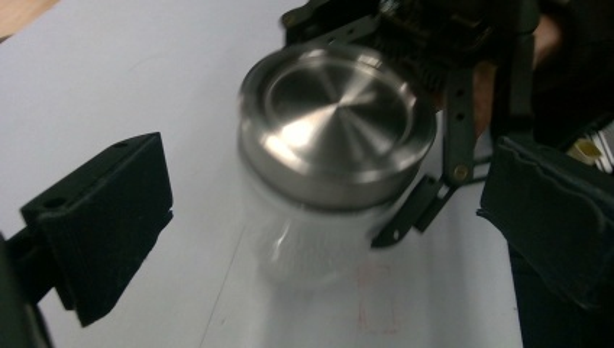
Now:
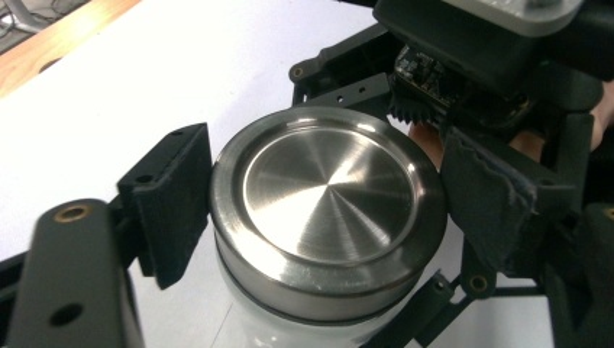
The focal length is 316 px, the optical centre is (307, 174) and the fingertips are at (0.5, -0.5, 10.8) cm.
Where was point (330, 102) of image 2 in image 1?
[324, 43]
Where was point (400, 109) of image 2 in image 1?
[384, 47]
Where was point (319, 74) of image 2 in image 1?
[309, 20]
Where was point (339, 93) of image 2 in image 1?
[330, 36]
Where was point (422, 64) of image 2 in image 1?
[403, 4]
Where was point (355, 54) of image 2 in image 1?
[340, 1]
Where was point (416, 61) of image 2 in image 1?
[398, 1]
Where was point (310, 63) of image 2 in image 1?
[299, 10]
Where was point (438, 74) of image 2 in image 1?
[417, 12]
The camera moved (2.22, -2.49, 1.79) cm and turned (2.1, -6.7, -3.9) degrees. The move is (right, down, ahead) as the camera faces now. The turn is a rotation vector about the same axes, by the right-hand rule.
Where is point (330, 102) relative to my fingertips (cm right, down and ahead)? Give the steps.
Match in image 1: (324, 43)
Lens distortion: small
With the camera's turn undone = (324, 43) rotated by (-2.1, 6.7, 3.9) degrees = (369, 57)
Parallax in y = 57 - 102 = -45 px
Pixels from centre = 57 - 174 = -117 px
Depth = (focal length × move down - pixels from centre × move ahead) / parallax = (316 × (-2.49) - (-117) × 1.79) / (-45) = (-786.84 - (-209.43)) / (-45) = -577.41 / (-45) = 12.8 cm
Right of the camera = (x - centre x) × depth / focal length = (330 - 307) × 12.8 / 316 = 0.9 cm
Down from the camera = (y - centre y) × depth / focal length = (102 - 174) × 12.8 / 316 = -2.9 cm
Offset = (right, down, depth) - fingertips = (0.9, -2.9, 12.8) - (0.5, -0.5, 10.8) = (0.4, -2.4, 2.0) cm
Would the fingertips close on that exact spot? no
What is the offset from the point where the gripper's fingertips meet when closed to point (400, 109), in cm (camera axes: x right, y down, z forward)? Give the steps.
Match in image 1: (384, 47)
Lens distortion: small
With the camera's turn undone = (384, 47) rotated by (-2.1, 6.7, 3.9) degrees = (431, 63)
Parallax in y = 63 - 109 = -46 px
Pixels from centre = 63 - 174 = -111 px
Depth = (focal length × move down - pixels from centre × move ahead) / parallax = (316 × (-2.49) - (-111) × 1.79) / (-46) = (-786.84 - (-198.69)) / (-46) = -588.15 / (-46) = 12.8 cm
Right of the camera = (x - centre x) × depth / focal length = (400 - 307) × 12.8 / 316 = 3.8 cm
Down from the camera = (y - centre y) × depth / focal length = (109 - 174) × 12.8 / 316 = -2.6 cm
Offset = (right, down, depth) - fingertips = (3.8, -2.6, 12.8) - (0.5, -0.5, 10.8) = (3.3, -2.1, 2.0) cm
Would the fingertips close on that exact spot? no
